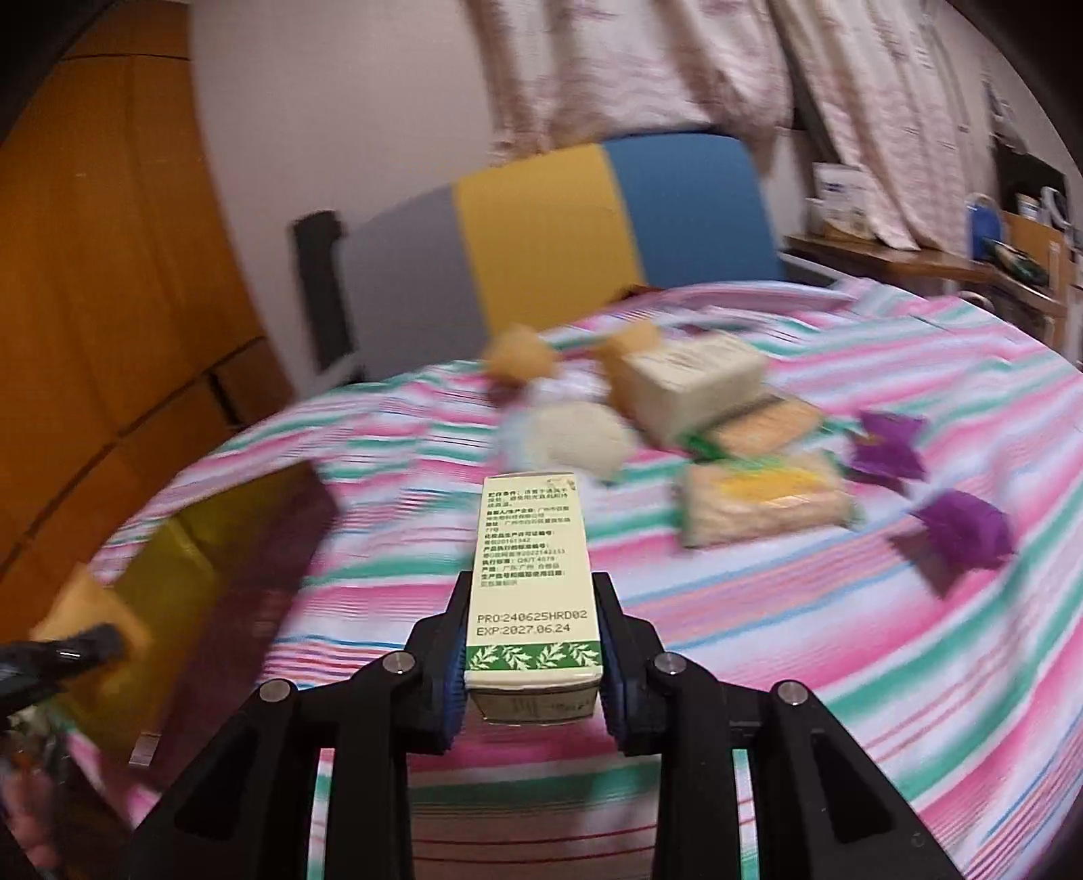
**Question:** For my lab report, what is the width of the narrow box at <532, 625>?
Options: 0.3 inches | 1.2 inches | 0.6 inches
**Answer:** 1.2 inches

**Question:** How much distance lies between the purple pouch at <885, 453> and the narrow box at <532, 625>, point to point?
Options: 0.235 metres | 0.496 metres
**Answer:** 0.235 metres

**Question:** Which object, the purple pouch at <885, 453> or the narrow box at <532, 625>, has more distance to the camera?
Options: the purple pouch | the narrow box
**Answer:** the purple pouch

